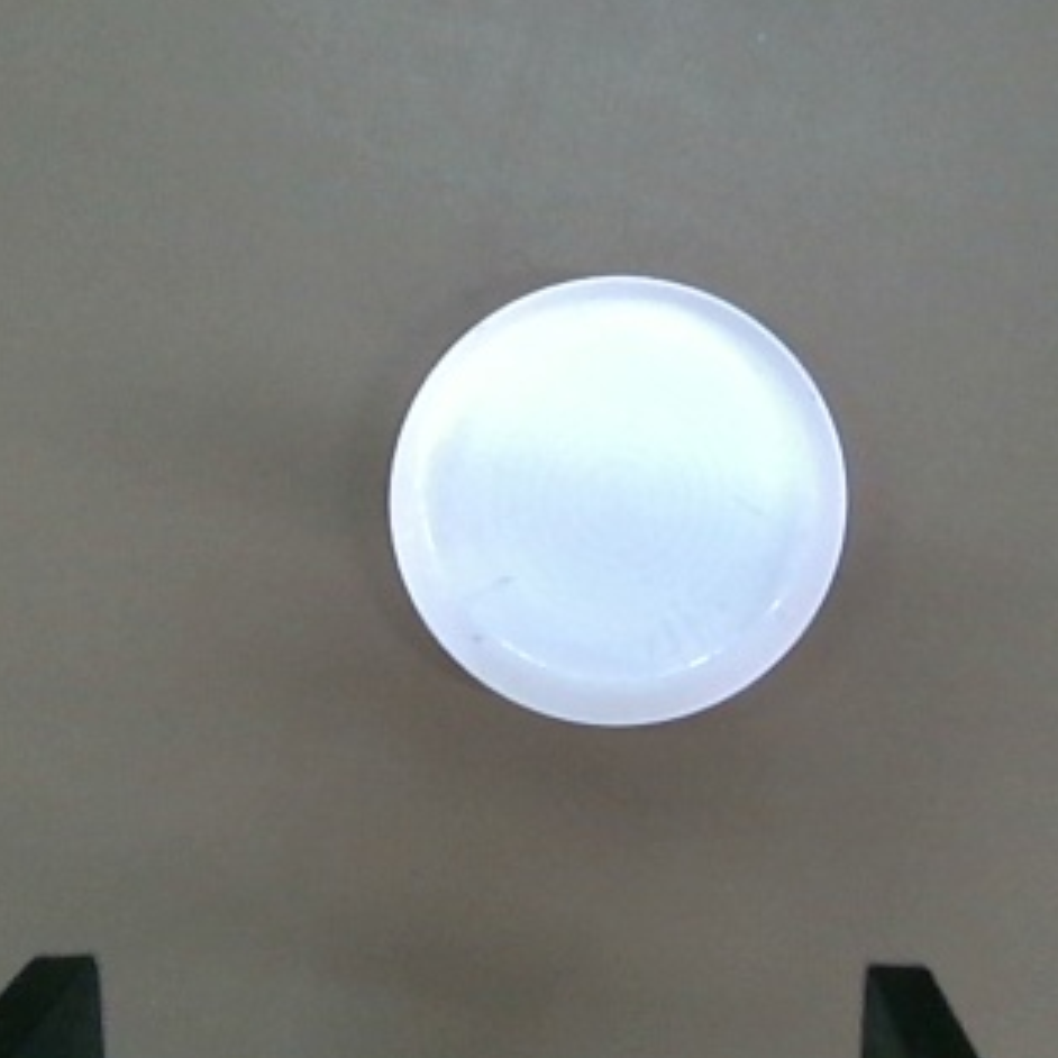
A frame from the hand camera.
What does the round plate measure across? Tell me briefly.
About 18.5 centimetres.

